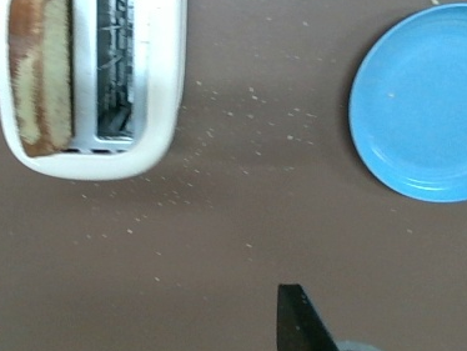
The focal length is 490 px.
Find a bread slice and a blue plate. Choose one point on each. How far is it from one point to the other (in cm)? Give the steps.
Bread slice: at (39, 36), depth ≈ 25.6 cm
Blue plate: at (455, 93), depth ≈ 48.4 cm
Gap across the image ≈ 35.9 cm
Depth gap = 48.4 - 25.6 = 22.8 cm
Total distance = √(gap across the image² + depth gap²) = √(35.9² + 22.8²) = 42.5 cm
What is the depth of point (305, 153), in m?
0.507
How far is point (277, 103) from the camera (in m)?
0.497
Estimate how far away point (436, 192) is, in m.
0.493
